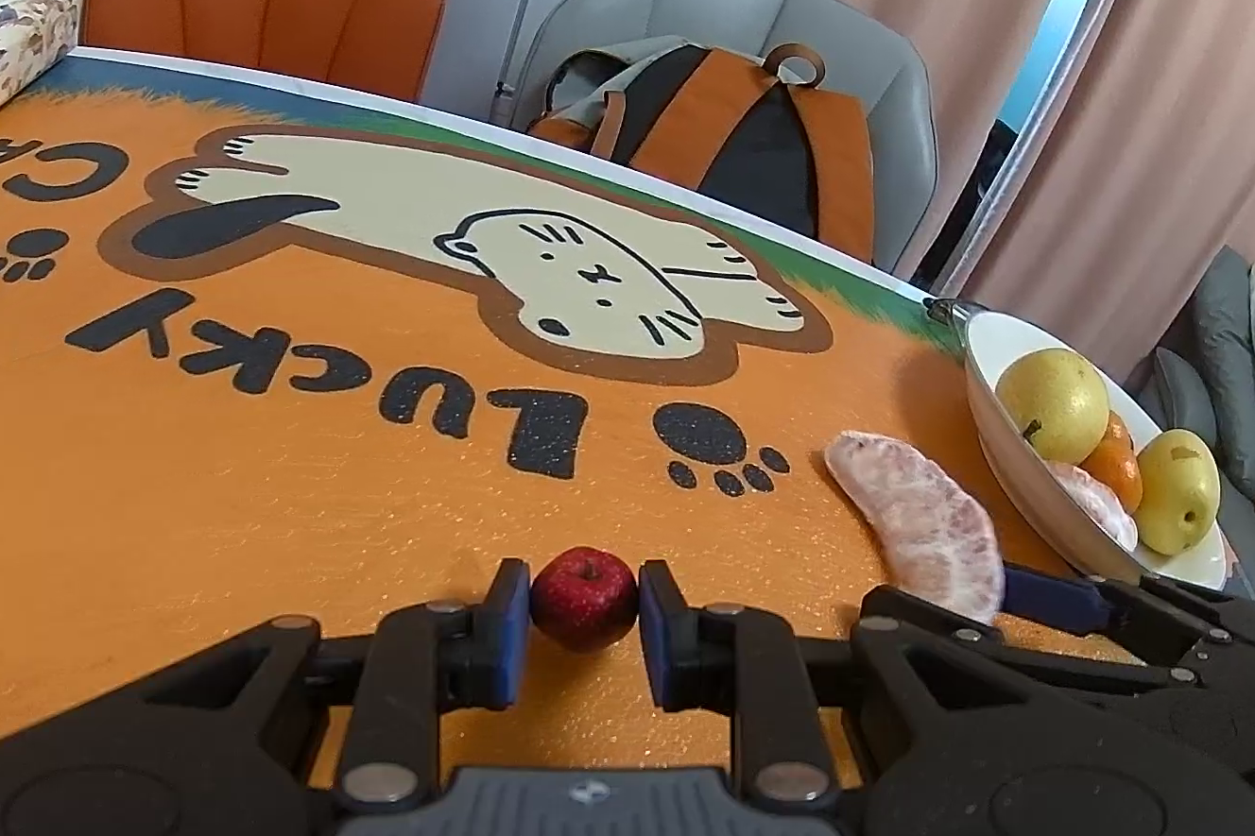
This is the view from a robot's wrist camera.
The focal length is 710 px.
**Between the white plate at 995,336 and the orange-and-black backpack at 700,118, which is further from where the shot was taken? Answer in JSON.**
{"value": "orange-and-black backpack"}

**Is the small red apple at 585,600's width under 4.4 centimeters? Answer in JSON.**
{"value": true}

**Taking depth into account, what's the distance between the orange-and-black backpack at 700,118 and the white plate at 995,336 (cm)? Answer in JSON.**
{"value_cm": 39.1}

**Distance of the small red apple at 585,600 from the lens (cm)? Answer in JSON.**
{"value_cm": 14.0}

